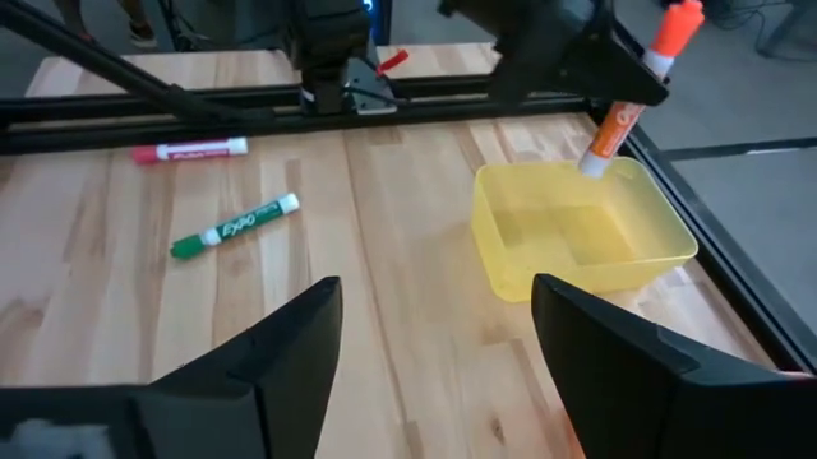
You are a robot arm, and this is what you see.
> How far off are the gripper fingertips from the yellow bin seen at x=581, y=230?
39.2 centimeters
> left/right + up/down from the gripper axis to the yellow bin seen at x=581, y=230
right by 18.2 centimeters, down by 10.9 centimeters
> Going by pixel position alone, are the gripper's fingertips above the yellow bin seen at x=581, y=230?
no
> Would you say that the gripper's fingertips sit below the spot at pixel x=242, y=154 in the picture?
yes
